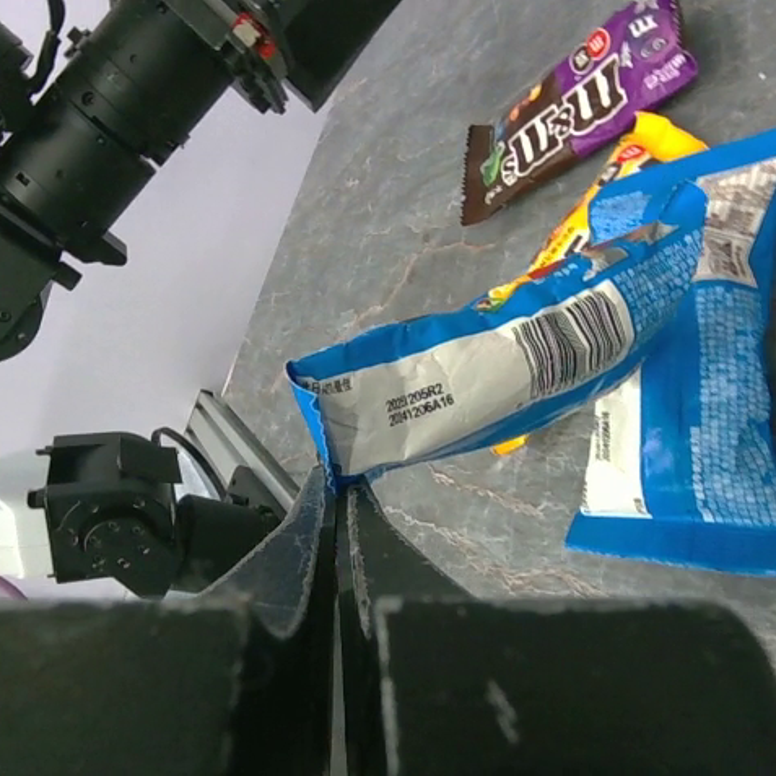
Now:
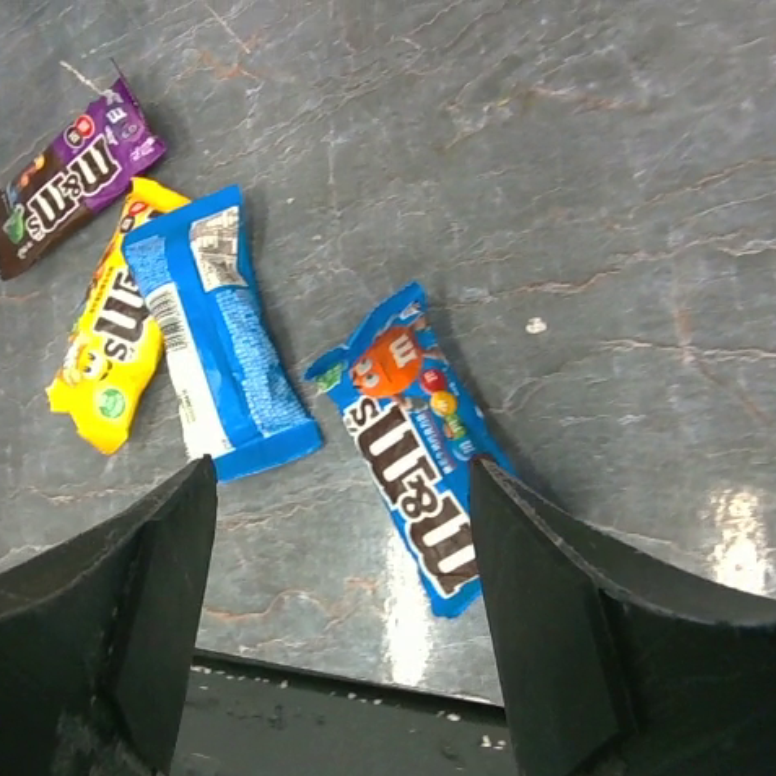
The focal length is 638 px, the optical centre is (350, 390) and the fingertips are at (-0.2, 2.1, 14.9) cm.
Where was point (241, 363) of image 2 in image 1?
[702, 401]
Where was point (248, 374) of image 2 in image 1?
[706, 421]
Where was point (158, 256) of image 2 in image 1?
[631, 220]
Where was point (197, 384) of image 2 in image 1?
[625, 411]
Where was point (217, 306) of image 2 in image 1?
[693, 307]
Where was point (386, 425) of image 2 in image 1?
out of view
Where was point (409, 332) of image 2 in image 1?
out of view
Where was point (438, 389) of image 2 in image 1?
out of view
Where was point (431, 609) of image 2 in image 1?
out of view
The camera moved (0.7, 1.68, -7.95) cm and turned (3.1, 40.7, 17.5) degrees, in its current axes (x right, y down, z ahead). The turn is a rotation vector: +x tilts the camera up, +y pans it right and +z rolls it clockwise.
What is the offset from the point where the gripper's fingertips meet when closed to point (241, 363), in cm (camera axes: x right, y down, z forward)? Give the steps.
Same point in image 1: (702, 401)
Lens distortion: small
Without the rotation = (702, 401) rotated by (-3.1, -40.7, -17.5) degrees = (217, 405)
Shift in y = 405 - 363 = 42 px
Pixels from centre = 405 - 390 = 15 px
Depth = (focal length · move down - pixels from centre · move ahead) / shift = (638 · 1.68 - 15 · (-7.95)) / 42 = (1071.84 - (-119.25)) / 42 = 1191.09 / 42 = 28.4 cm
Right of the camera = (x - centre x) · depth / focal length = (241 - 350) · 28.4 / 638 = -4.9 cm
Down from the camera = (y - centre y) · depth / focal length = (363 - 390) · 28.4 / 638 = -1.2 cm
From the fingertips = (right, down, depth) - fingertips = (-4.9, -1.2, 28.4) - (-0.2, 2.1, 14.9) = (-4.7, -3.3, 13.5) cm
Between the fingers? no
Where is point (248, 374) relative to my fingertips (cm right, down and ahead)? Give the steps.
Same point in image 1: (706, 421)
Lens distortion: small
Without the rotation = (706, 421) rotated by (-3.1, -40.7, -17.5) degrees = (225, 421)
Shift in y = 421 - 374 = 47 px
Pixels from centre = 421 - 390 = 31 px
Depth = (focal length · move down - pixels from centre · move ahead) / shift = (638 · 1.68 - 31 · (-7.95)) / 47 = (1071.84 - (-246.45)) / 47 = 1318.29 / 47 = 28.0 cm
Right of the camera = (x - centre x) · depth / focal length = (248 - 350) · 28.0 / 638 = -4.5 cm
Down from the camera = (y - centre y) · depth / focal length = (374 - 390) · 28.0 / 638 = -0.7 cm
From the fingertips = (right, down, depth) - fingertips = (-4.5, -0.7, 28.0) - (-0.2, 2.1, 14.9) = (-4.3, -2.8, 13.1) cm
Between the fingers? no
